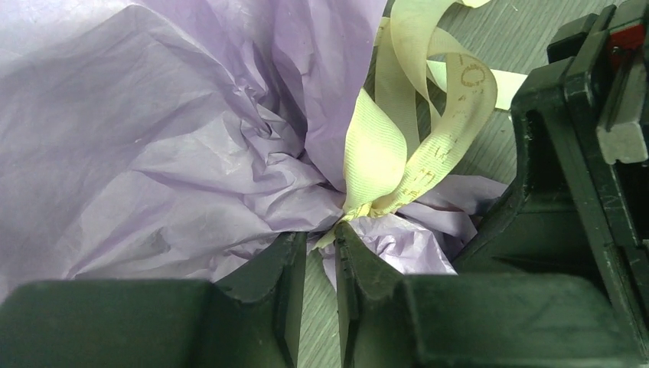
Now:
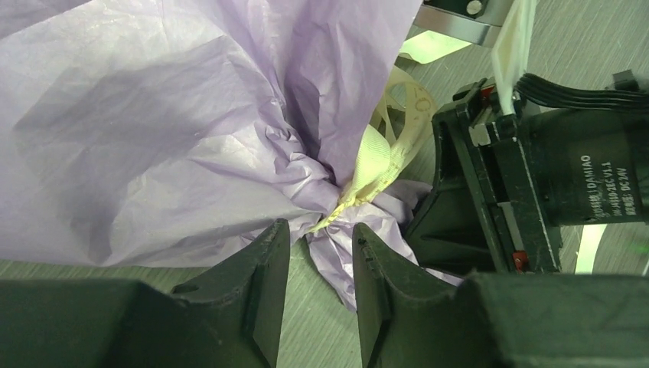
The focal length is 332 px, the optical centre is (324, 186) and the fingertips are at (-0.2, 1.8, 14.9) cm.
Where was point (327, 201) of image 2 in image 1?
[319, 215]
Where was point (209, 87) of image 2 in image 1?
[136, 80]
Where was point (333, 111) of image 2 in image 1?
[319, 96]
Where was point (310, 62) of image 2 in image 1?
[284, 27]
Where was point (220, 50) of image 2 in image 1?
[135, 29]
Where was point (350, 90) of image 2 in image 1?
[330, 66]
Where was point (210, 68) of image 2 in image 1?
[128, 56]
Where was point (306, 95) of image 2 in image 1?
[291, 74]
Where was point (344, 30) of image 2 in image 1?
out of view
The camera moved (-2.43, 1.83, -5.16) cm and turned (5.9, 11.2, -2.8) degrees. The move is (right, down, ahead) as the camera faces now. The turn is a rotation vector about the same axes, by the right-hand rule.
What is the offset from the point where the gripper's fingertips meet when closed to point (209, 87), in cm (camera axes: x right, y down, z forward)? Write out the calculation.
Match in image 1: (136, 80)
Lens distortion: small
With the camera's turn undone = (136, 80) rotated by (-5.9, -11.2, 2.8) degrees = (52, 93)
Shift in x = 52 - 209 = -157 px
Pixels from centre = 52 - 324 = -272 px
Depth = (focal length * move right - pixels from centre * move ahead) / shift = (332 * (-2.43) - (-272) * (-5.16)) / (-157) = (-806.76 - 1403.52) / (-157) = -2210.28 / (-157) = 14.1 cm
Right of the camera = (x - centre x) * depth / focal length = (209 - 324) * 14.1 / 332 = -4.9 cm
Down from the camera = (y - centre y) * depth / focal length = (87 - 186) * 14.1 / 332 = -4.2 cm
From the fingertips = (right, down, depth) - fingertips = (-4.9, -4.2, 14.1) - (-0.2, 1.8, 14.9) = (-4.7, -6.0, -0.8) cm
Between the fingers? no
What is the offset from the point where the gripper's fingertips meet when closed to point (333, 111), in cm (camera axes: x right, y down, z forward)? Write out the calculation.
Match in image 1: (319, 96)
Lens distortion: small
With the camera's turn undone = (319, 96) rotated by (-5.9, -11.2, 2.8) degrees = (258, 129)
Shift in x = 258 - 333 = -75 px
Pixels from centre = 258 - 324 = -66 px
Depth = (focal length * move right - pixels from centre * move ahead) / shift = (332 * (-2.43) - (-66) * (-5.16)) / (-75) = (-806.76 - 340.56) / (-75) = -1147.32 / (-75) = 15.3 cm
Right of the camera = (x - centre x) * depth / focal length = (333 - 324) * 15.3 / 332 = 0.4 cm
Down from the camera = (y - centre y) * depth / focal length = (111 - 186) * 15.3 / 332 = -3.5 cm
From the fingertips = (right, down, depth) - fingertips = (0.4, -3.5, 15.3) - (-0.2, 1.8, 14.9) = (0.6, -5.3, 0.4) cm
Between the fingers? no
